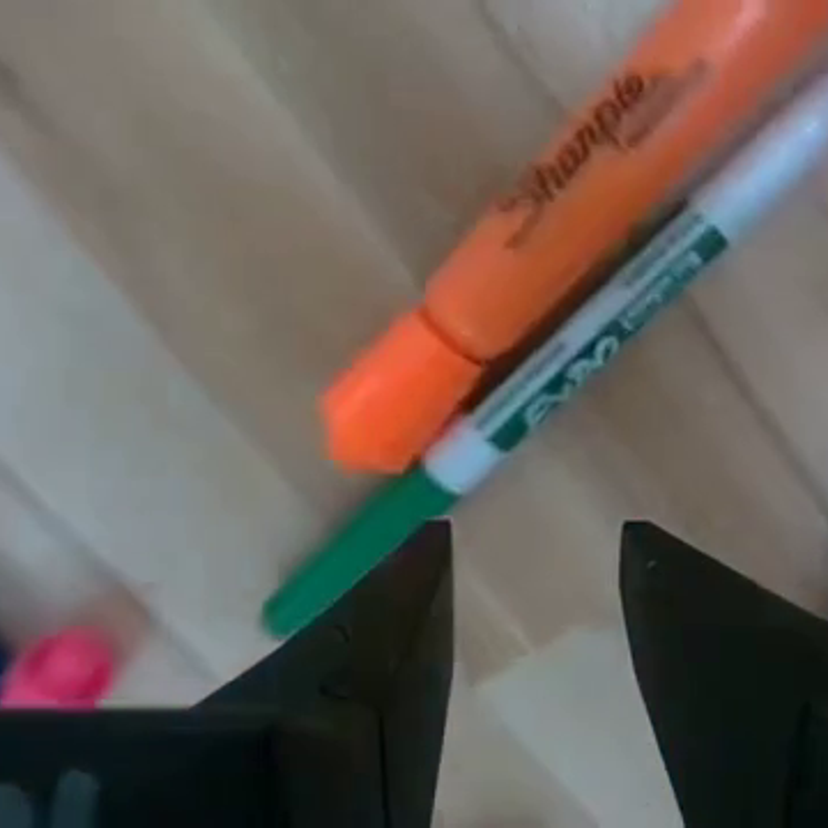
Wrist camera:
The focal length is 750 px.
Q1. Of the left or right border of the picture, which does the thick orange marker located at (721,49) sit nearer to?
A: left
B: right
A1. B

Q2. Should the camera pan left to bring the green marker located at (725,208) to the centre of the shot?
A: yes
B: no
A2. B

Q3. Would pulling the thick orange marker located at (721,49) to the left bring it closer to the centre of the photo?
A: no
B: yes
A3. B

